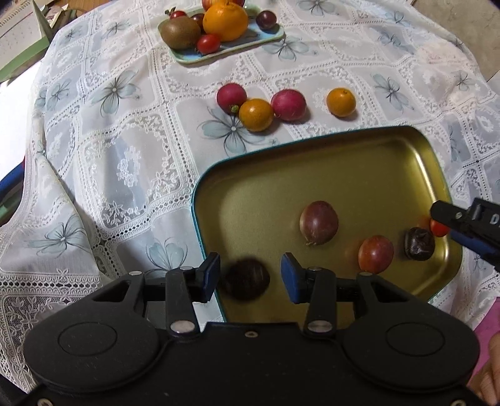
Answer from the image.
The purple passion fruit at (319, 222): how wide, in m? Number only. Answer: 0.038
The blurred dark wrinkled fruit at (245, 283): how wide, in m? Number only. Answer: 0.044
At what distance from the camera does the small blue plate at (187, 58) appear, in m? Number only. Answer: 0.286
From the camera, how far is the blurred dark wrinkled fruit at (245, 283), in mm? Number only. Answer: 206
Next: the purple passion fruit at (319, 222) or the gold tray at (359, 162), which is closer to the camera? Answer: purple passion fruit
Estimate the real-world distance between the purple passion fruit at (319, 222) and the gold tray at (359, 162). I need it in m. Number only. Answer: 0.103
